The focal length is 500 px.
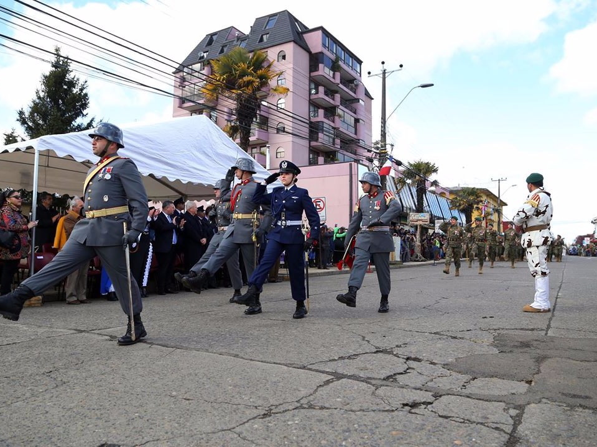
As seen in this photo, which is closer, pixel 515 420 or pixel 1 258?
pixel 515 420

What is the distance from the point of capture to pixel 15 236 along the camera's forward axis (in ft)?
24.6

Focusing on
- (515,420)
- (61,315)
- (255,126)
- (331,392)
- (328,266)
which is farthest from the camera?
(255,126)

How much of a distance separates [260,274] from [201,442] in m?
3.96

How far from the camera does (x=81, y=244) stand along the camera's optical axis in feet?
15.3

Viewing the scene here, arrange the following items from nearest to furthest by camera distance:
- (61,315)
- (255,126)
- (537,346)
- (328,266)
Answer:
(537,346) → (61,315) → (328,266) → (255,126)

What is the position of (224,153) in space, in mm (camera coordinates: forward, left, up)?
(13555, 2011, 1894)

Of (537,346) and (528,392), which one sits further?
(537,346)

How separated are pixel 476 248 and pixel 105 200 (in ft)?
63.9

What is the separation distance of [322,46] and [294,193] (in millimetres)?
45569

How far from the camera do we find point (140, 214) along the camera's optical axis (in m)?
4.70

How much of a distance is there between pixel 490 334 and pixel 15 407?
4.45 metres

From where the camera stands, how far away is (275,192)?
6.80m

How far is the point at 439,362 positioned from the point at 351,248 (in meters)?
3.76

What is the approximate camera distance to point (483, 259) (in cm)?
1874

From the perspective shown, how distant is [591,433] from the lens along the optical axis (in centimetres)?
262

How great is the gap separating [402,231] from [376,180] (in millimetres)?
23664

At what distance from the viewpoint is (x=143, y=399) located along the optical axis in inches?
124

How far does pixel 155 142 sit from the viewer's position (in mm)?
11542

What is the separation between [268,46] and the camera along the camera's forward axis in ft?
158

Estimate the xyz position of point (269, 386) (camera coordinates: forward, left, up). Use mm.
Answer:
(3417, 197, -1113)

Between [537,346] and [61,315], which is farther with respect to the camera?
[61,315]

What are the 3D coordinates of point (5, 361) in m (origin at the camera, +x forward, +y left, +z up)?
(4.10, 2.40, -1.13)
